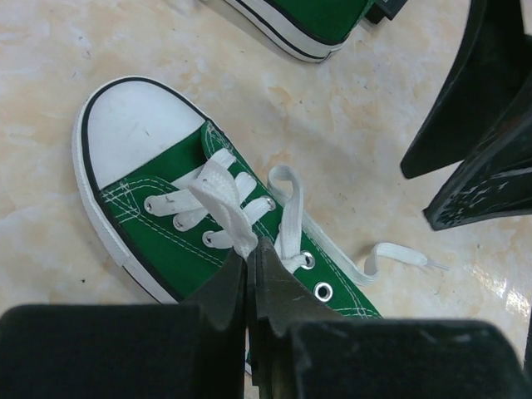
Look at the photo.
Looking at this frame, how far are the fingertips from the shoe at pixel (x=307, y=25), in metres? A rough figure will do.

~0.21 metres

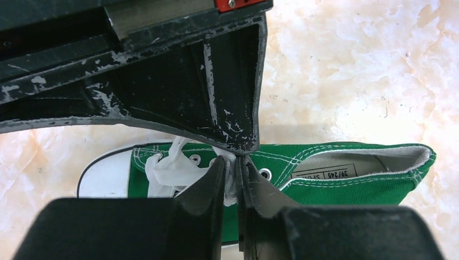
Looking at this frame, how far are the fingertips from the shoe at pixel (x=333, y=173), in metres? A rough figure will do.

~0.09 metres

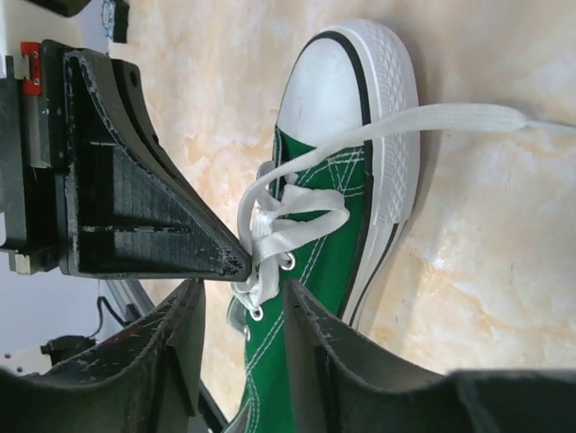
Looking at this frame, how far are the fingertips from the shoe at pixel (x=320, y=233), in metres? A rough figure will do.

~0.06 metres

